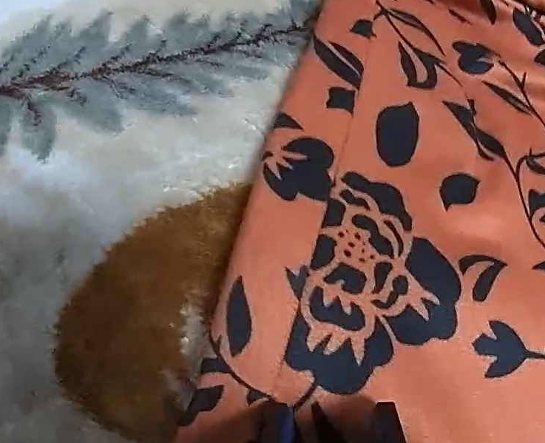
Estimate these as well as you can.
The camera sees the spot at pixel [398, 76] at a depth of 17.6 cm.
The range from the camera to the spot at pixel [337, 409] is 11.9 cm.
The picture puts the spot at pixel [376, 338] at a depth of 12.8 cm.
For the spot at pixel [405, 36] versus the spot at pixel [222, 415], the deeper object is the spot at pixel [405, 36].
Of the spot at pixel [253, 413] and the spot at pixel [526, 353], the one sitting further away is the spot at pixel [526, 353].
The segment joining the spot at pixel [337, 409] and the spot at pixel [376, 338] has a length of 2.4 cm.
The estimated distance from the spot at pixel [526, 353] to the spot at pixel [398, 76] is 11.9 cm.
